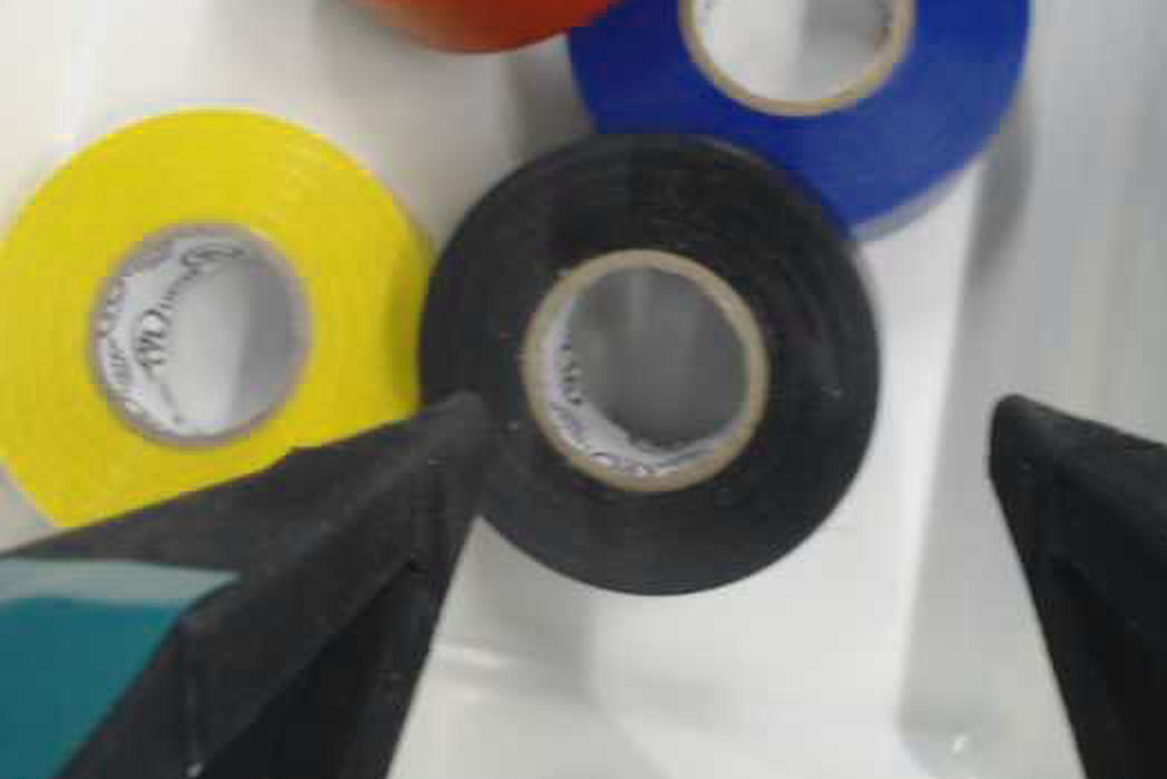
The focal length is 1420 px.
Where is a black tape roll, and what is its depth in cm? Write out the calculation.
Location: (672, 516)
Edges: (551, 154), (762, 567)
Apparent size = √((762 - 551)² + (567 - 154)²) = 464 px
Physical size ≈ 6.8 cm
Distance from the camera = focal length · physical size / apparent size = 1420 · 6.8 / 464 = 20.8 cm
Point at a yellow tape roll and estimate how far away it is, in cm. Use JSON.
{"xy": [206, 188], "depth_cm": 22.8}
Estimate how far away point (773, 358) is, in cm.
20.5
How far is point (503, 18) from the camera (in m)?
0.216
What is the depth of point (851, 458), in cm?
20.7
